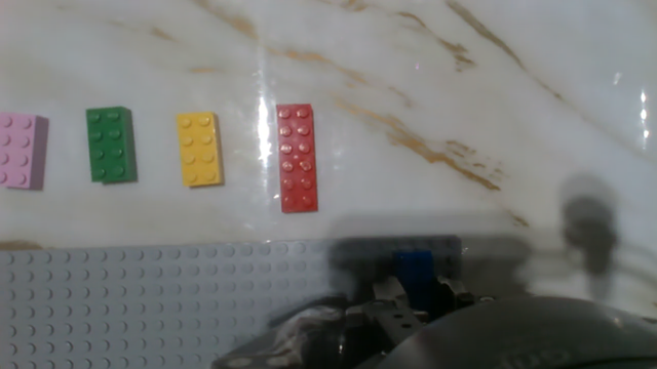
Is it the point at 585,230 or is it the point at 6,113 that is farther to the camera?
the point at 585,230

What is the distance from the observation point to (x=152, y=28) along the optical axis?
0.696 ft

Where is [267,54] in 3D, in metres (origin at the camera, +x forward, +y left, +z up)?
(0.215, 0.031, 0.061)

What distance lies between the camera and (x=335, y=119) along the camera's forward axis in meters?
0.216

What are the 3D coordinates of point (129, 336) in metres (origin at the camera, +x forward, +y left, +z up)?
(0.209, 0.092, -0.067)

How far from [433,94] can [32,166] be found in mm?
182

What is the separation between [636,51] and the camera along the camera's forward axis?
0.736 feet

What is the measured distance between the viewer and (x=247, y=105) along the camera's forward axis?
0.703ft

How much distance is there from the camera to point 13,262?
0.677 feet

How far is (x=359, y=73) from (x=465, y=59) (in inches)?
1.99

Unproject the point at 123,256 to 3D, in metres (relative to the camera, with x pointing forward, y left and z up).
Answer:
(0.209, 0.095, -0.031)

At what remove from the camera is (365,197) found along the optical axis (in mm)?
217

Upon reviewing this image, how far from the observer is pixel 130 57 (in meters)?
0.212

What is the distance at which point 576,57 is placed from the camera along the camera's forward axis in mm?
223

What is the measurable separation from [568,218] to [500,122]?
5.6 centimetres

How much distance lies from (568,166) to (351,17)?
124mm

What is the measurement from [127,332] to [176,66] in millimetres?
122

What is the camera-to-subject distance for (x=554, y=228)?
8.71 inches

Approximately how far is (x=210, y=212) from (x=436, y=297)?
0.349 ft

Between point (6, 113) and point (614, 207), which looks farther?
point (614, 207)
